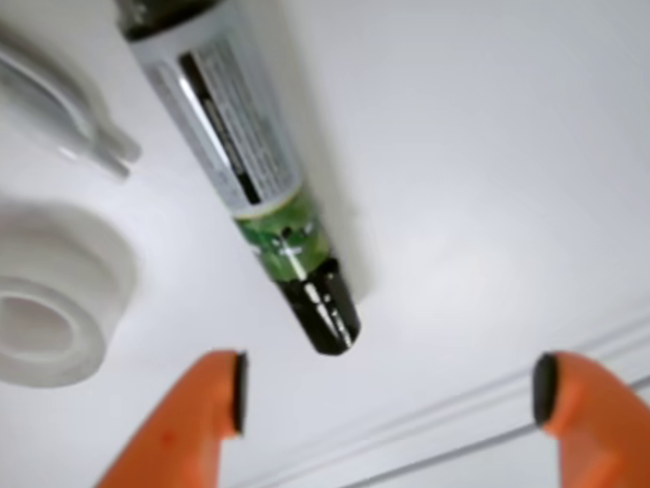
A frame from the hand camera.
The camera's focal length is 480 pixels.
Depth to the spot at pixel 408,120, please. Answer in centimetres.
11.6 centimetres

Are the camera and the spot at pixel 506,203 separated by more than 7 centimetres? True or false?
true

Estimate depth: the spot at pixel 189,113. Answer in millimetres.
92 millimetres

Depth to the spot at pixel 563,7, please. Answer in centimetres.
10.6 centimetres

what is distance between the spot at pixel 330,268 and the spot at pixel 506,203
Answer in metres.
0.051 metres

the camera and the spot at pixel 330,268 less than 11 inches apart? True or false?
true

